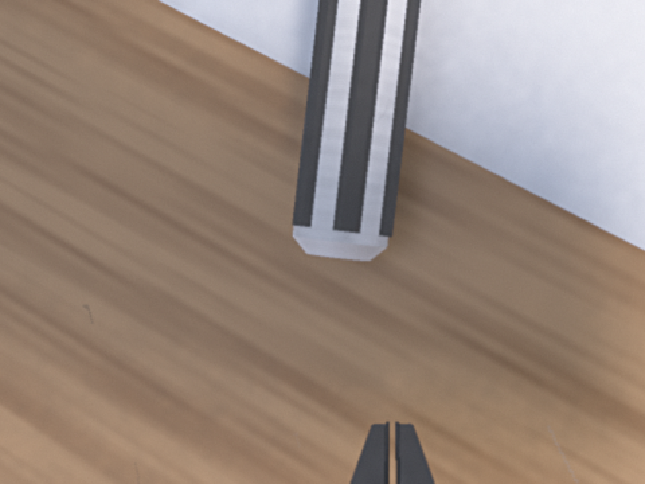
Q1. Along the approach axis only, how far from the fingertips to the surface at <487, 31>? (in metres) Leave out the unit.
A1. 0.030

Q2. Along the approach axis only, how far from the fingertips to the surface at <249, 97>? (in metres) Leave out the unit.
A2. 0.037

Q3. Say whether the surface at <249, 97> is left of the gripper. True or false?
A3. true

Q4. Does the surface at <487, 31> appear on the left or right relative to the tool tip?
A4. right

